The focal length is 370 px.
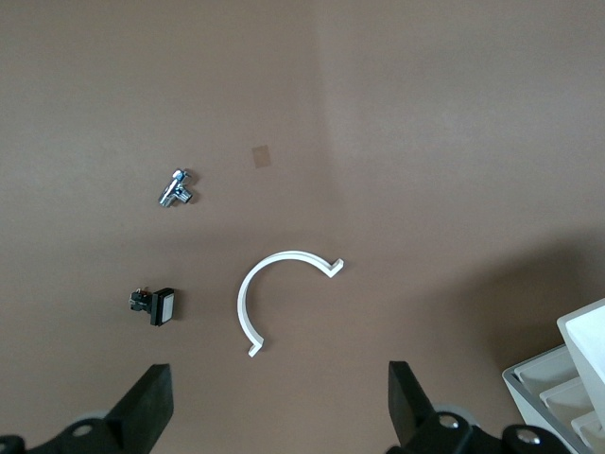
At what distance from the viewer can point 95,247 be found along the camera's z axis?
0.553 meters

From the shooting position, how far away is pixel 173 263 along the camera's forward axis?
21.76 inches

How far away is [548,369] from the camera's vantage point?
53.7 centimetres

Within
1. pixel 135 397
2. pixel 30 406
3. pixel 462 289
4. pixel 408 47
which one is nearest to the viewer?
pixel 135 397

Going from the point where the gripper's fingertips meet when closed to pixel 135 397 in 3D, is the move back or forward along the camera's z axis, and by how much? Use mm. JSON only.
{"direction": "back", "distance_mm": 42}

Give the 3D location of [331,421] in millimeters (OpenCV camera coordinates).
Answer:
(41, 303, 580)

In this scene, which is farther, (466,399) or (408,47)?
(466,399)

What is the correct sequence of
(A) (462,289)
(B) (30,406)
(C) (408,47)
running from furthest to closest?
(B) (30,406), (A) (462,289), (C) (408,47)

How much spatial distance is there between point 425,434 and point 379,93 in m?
0.485

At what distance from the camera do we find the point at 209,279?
554 millimetres

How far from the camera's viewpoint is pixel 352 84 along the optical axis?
51.0 cm

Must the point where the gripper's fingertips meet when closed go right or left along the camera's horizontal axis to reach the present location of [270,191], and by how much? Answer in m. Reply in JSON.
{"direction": "left", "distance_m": 0.040}

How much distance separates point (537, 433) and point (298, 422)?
554 mm

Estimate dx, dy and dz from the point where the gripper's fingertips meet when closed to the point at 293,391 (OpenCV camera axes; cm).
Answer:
(-0.9, 19.0, 41.1)

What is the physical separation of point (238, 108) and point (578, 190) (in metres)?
0.499

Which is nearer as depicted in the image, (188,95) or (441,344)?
(188,95)

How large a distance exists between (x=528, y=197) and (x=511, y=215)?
0.113ft

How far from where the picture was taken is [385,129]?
20.35 inches

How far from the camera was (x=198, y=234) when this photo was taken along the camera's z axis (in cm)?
54.5

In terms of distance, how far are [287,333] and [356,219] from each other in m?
0.203

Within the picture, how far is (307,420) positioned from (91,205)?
1.545ft

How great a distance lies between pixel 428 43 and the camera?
0.500 m

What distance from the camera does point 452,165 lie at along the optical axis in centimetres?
52.1

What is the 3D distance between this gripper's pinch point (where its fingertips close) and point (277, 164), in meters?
0.398

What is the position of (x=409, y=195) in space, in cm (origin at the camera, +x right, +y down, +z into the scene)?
(15.1, -5.2, 52.9)

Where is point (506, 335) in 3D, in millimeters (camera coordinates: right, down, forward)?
(306, 159, 554)

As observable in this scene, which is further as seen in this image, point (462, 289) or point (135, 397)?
point (462, 289)
